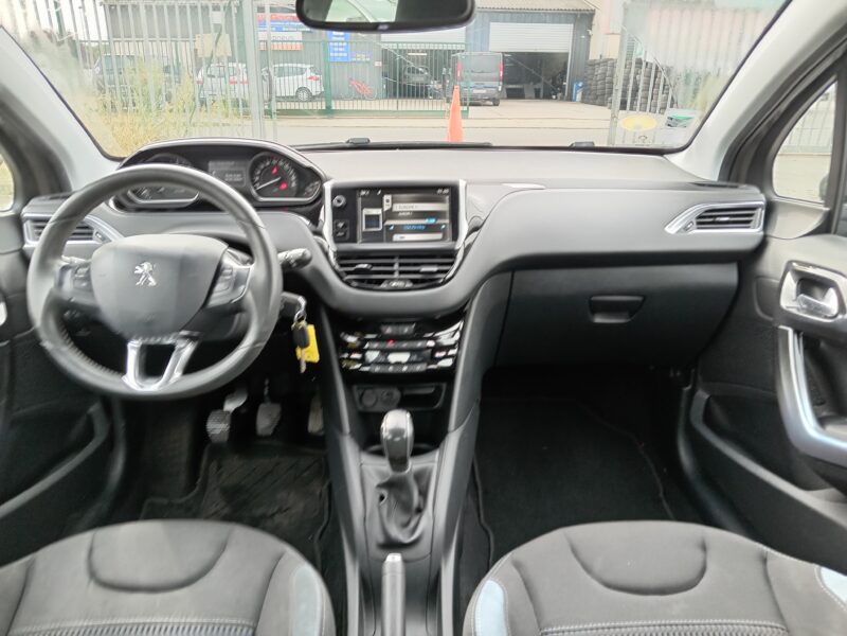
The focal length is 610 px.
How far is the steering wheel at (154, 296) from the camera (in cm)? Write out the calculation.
Opposite edges: (26, 282), (281, 282)
Real size ≈ 36.7 cm
Size in the image = 281 − 26 = 255 px
Distance from the camera = focal length × real size / size in the image = 610 × 36.7 / 255 = 87.8 cm
